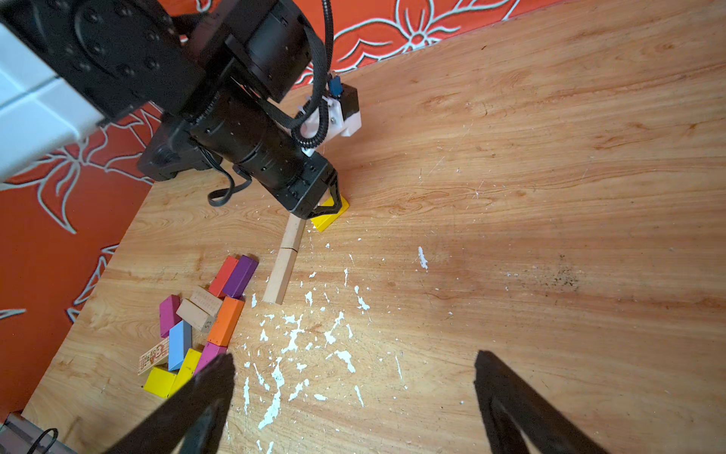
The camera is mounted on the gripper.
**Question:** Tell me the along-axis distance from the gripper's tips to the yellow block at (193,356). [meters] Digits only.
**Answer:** 0.180

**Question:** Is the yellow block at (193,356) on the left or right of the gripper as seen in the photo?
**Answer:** left

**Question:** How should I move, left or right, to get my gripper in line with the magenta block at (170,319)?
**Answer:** left

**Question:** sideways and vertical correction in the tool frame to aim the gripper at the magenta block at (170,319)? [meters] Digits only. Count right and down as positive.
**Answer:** [-0.303, 0.229]

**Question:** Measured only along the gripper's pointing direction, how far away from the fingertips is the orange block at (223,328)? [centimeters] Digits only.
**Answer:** 19.9

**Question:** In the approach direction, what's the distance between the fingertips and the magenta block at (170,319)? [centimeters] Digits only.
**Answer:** 23.8

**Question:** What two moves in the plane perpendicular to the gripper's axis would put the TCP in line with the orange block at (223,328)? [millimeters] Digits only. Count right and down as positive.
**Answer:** [-192, 204]

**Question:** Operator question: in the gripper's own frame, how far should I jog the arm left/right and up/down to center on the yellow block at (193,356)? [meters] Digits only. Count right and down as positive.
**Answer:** [-0.234, 0.236]

